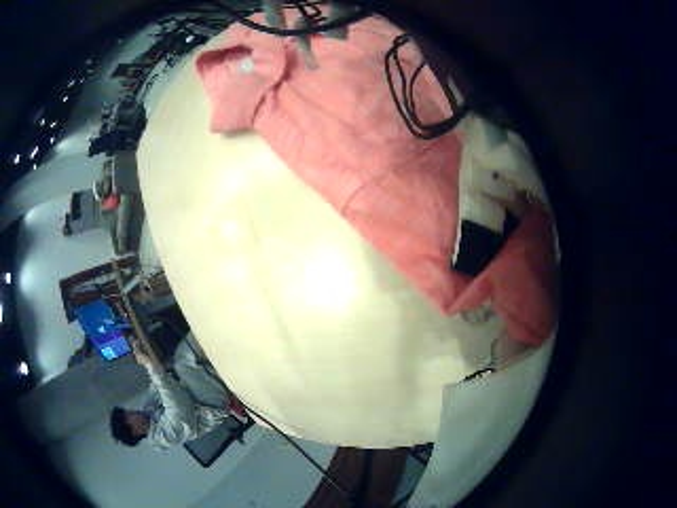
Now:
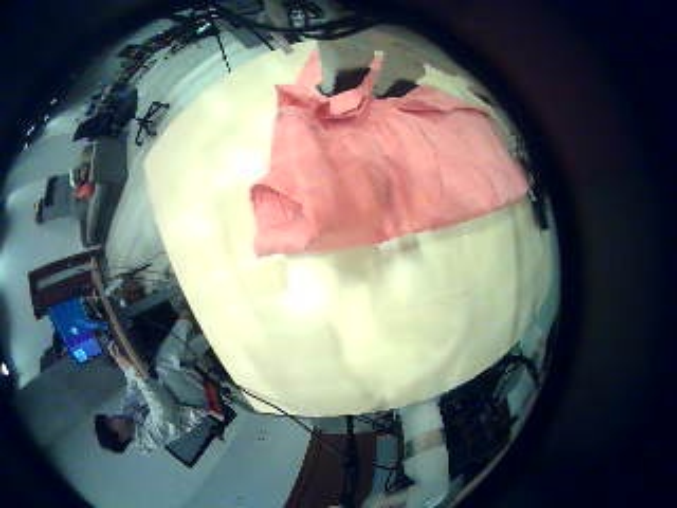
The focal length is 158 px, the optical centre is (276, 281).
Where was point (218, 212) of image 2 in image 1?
[178, 171]
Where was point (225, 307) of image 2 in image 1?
[196, 291]
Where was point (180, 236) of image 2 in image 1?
[156, 213]
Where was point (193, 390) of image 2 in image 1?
[212, 389]
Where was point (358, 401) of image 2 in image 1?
[386, 435]
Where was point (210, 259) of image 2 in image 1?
[176, 230]
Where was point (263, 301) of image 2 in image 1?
[228, 275]
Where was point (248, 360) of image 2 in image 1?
[232, 363]
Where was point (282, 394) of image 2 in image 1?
[279, 413]
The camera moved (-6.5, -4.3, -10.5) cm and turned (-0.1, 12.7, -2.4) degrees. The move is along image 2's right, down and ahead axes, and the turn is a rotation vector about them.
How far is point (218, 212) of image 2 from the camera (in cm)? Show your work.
Match in image 1: (178, 171)
Lens distortion: too large to triangulate
Depth by eye ~ 23.7 cm
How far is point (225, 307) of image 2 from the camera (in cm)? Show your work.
Match in image 1: (196, 291)
Lens distortion: small
Corrected for the turn = (196, 291) rotated by (0.1, -12.7, 2.4) degrees = (145, 288)
Shift in x = 145 - 225 = -80 px
Pixels from centre = 145 - 276 = -131 px
Depth = (focal length * move right - pixels from centre * move ahead) / shift = (158 * (-6.5) - (-131) * (-10.5)) / (-80) = (-1027 - 1375.5) / (-80) = -2402.5 / (-80) = 30.0 cm
